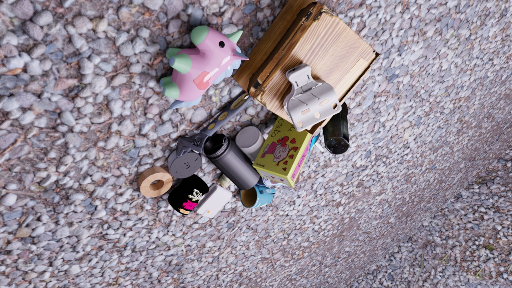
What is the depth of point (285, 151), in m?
1.048
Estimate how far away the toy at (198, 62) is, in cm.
85.3
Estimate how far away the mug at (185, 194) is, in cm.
109.3
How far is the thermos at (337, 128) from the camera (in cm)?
115.4
